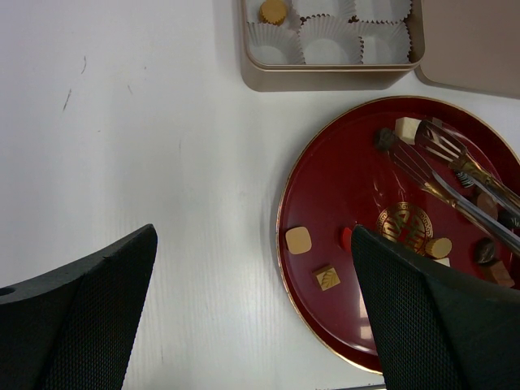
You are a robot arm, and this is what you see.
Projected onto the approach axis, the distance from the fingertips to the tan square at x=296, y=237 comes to 3.9 inches.
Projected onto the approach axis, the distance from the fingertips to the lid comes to 11.6 inches.
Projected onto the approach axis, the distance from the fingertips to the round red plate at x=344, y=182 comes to 6.2 inches.
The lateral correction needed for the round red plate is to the right.
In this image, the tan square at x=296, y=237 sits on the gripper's right.
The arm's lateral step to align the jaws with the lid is 10.3 inches to the right.
